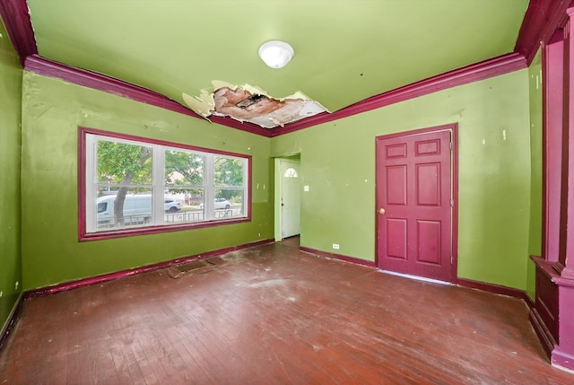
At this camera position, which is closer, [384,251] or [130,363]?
[130,363]

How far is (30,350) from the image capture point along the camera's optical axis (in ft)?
5.50

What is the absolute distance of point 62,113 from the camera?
107 inches

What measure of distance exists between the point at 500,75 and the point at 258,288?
382 cm

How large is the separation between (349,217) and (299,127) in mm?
2125

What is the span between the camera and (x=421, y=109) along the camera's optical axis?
3113mm

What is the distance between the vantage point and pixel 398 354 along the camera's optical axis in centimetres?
165

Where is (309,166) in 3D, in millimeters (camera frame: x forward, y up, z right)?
(4500, 531, 467)

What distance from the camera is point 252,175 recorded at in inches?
194

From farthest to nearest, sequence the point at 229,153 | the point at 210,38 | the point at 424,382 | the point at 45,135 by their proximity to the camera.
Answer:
the point at 229,153
the point at 45,135
the point at 210,38
the point at 424,382

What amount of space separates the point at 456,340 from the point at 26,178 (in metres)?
4.61

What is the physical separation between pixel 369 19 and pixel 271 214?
4153 mm

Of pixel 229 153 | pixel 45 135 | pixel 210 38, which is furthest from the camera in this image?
pixel 229 153

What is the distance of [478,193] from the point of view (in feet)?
8.85

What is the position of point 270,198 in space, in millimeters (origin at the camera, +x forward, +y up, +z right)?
(5320, -152, -401)

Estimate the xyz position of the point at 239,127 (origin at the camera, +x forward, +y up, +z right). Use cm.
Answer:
(461, 135, -100)

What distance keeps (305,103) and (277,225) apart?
2.96 m

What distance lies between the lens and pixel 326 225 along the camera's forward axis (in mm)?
4195

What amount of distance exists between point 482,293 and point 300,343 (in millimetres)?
2367

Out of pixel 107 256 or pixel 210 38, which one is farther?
pixel 107 256

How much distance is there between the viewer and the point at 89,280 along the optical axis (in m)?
2.88

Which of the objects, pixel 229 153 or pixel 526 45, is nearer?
pixel 526 45

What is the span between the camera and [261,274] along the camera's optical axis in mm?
3273
